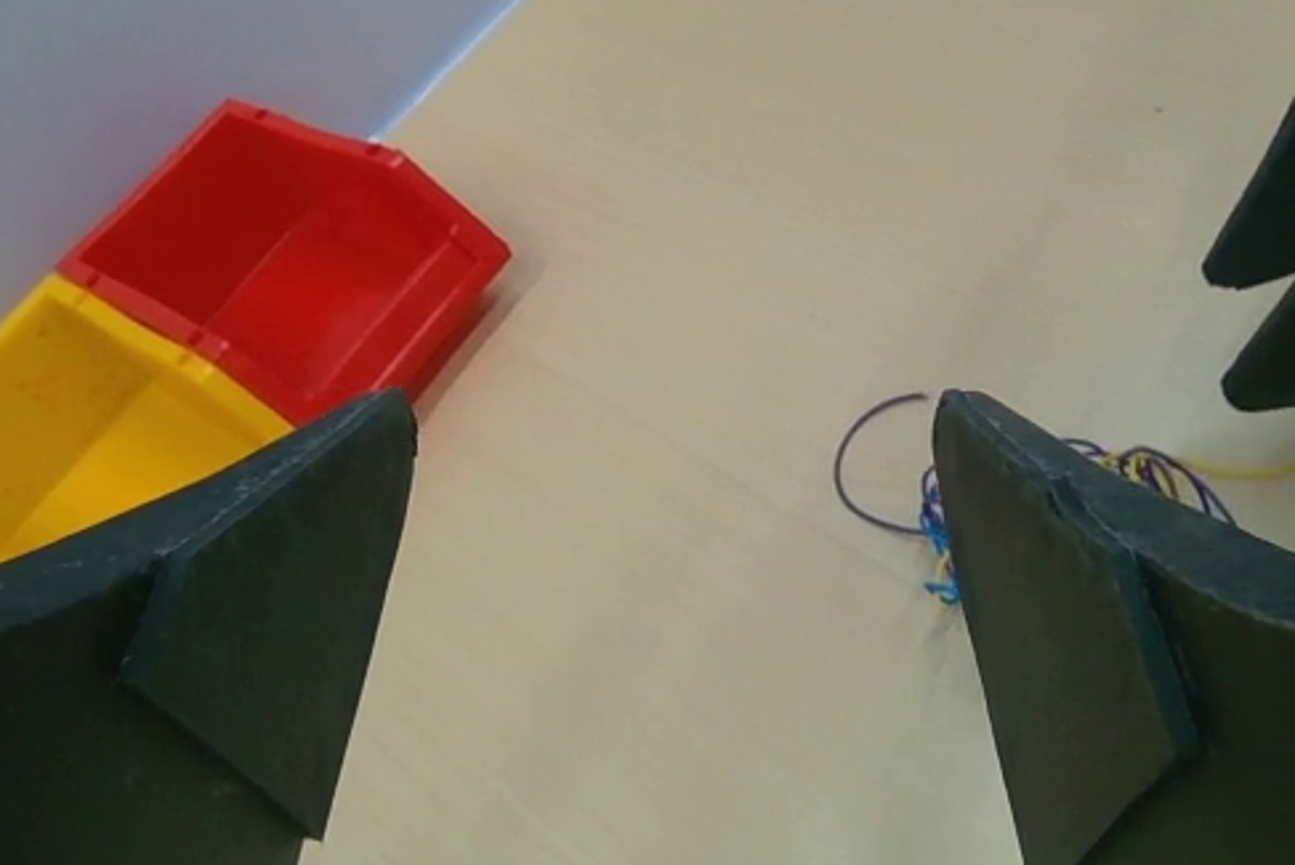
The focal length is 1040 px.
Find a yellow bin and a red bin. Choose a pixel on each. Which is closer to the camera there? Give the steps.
Yellow bin: pixel (75, 419), depth ≈ 51.4 cm
Red bin: pixel (293, 251), depth ≈ 57.0 cm
Comparison: 51.4 < 57.0
Answer: yellow bin
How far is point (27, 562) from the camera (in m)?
0.087
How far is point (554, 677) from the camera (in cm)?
38.5
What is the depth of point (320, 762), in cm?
11.7
